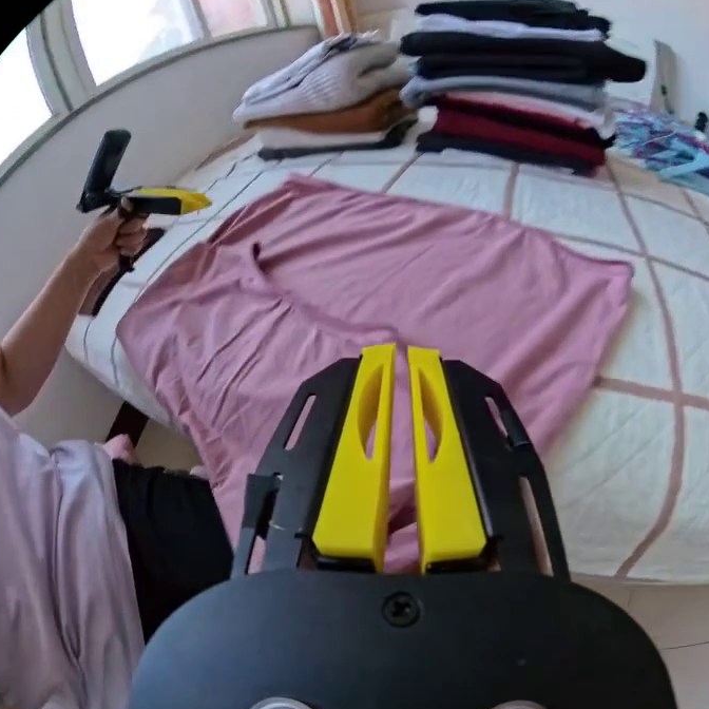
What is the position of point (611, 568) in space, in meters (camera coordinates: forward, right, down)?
(0.154, 0.226, 0.190)

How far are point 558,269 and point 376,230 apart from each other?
0.213 meters

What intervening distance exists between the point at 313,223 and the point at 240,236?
0.122 metres

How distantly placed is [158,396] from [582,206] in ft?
2.098

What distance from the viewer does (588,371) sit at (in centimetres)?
19.0

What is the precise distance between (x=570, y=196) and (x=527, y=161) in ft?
0.403

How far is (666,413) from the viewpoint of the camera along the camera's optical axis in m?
0.153

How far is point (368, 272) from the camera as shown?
310 millimetres

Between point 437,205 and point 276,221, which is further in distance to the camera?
point 276,221

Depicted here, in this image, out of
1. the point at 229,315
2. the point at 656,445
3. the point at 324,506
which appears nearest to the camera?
the point at 324,506

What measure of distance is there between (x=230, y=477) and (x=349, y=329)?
187 millimetres

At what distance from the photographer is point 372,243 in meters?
0.337

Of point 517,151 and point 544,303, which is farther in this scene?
point 517,151

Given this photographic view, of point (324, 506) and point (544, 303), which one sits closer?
point (324, 506)

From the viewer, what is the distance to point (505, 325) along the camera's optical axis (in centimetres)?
23.2

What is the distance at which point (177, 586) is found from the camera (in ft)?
0.724

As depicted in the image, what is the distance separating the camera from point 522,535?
5.1 cm

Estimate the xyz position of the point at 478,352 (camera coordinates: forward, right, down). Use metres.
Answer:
(0.226, 0.099, -0.003)

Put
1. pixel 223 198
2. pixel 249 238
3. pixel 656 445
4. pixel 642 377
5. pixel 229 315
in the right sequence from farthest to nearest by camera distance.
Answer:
pixel 223 198 > pixel 249 238 > pixel 229 315 > pixel 642 377 > pixel 656 445

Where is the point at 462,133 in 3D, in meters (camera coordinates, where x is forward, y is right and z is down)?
(0.441, 0.176, -0.411)

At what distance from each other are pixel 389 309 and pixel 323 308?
2.70 inches

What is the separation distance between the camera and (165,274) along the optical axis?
413 millimetres

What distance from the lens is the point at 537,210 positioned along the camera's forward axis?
1.071ft
